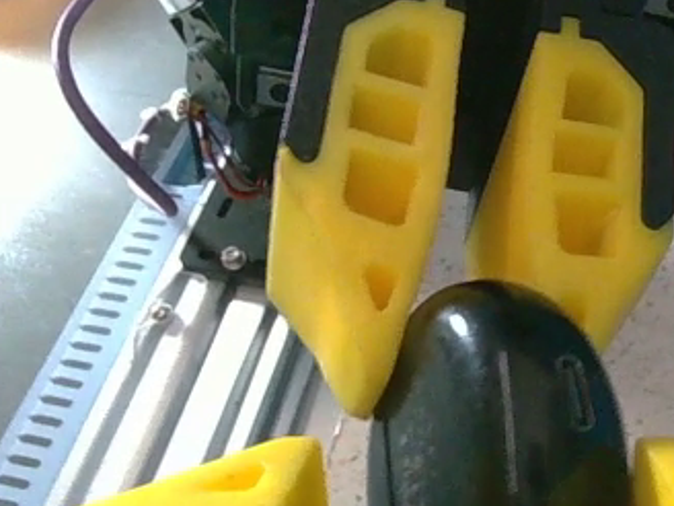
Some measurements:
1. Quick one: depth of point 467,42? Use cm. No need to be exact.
I'd estimate 16 cm.
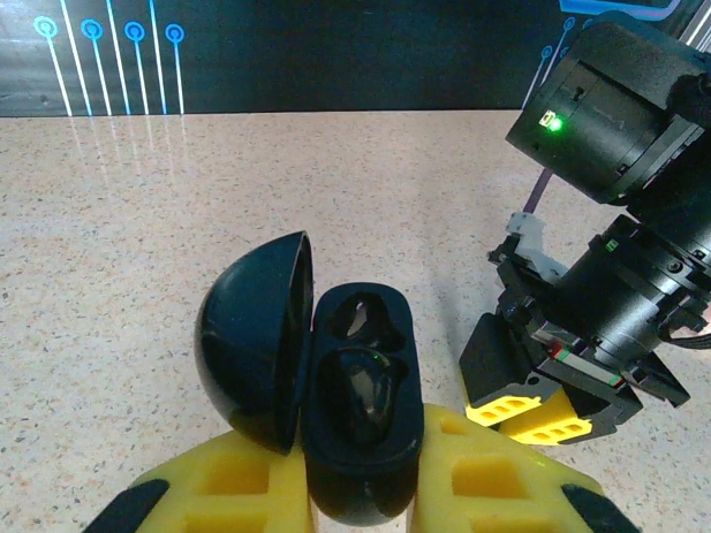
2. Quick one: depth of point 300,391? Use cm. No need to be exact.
I'd estimate 8 cm.
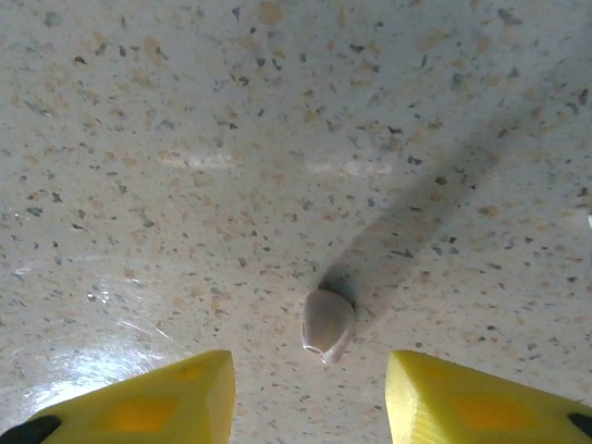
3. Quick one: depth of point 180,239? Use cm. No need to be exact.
I'd estimate 11 cm.
